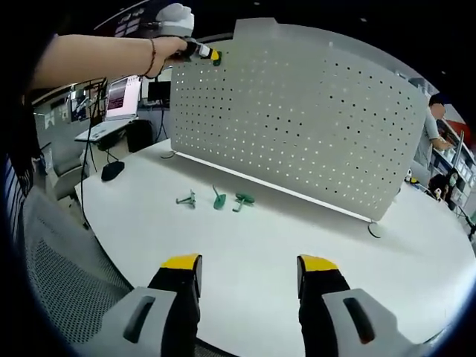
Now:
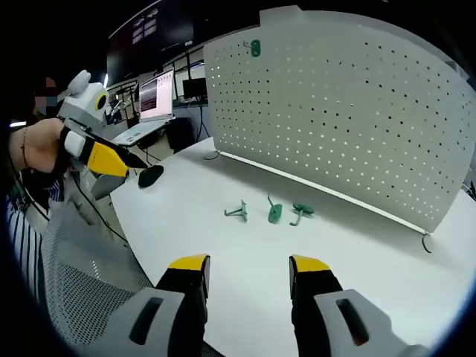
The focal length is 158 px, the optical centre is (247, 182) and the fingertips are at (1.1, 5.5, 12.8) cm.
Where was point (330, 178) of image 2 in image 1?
[280, 177]
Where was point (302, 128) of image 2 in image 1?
[256, 132]
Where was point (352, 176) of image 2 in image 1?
[299, 174]
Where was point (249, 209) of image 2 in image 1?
[197, 197]
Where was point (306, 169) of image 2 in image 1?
[258, 169]
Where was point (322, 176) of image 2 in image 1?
[273, 175]
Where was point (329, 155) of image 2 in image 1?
[279, 156]
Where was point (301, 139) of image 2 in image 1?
[256, 142]
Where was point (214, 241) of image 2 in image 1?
[168, 227]
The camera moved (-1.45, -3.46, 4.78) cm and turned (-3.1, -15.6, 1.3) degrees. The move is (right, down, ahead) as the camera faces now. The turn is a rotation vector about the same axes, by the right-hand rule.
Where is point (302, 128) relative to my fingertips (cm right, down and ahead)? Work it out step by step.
Same point in image 1: (256, 132)
Lens distortion: too large to triangulate
Depth ≈ 30.5 cm
Right of the camera ≈ 11.5 cm
Down from the camera ≈ -11.6 cm
Offset = (right, down, depth) − fingertips = (11.5, -11.6, 30.5) − (1.1, 5.5, 12.8) = (10.4, -17.1, 17.7) cm
Between the fingers? no
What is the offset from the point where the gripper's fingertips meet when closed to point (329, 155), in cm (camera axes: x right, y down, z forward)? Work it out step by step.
Same point in image 1: (279, 156)
Lens distortion: too large to triangulate
Depth ≈ 29.5 cm
Right of the camera ≈ 17.2 cm
Down from the camera ≈ -5.7 cm
Offset = (right, down, depth) − fingertips = (17.2, -5.7, 29.5) − (1.1, 5.5, 12.8) = (16.1, -11.2, 16.7) cm
Between the fingers? no
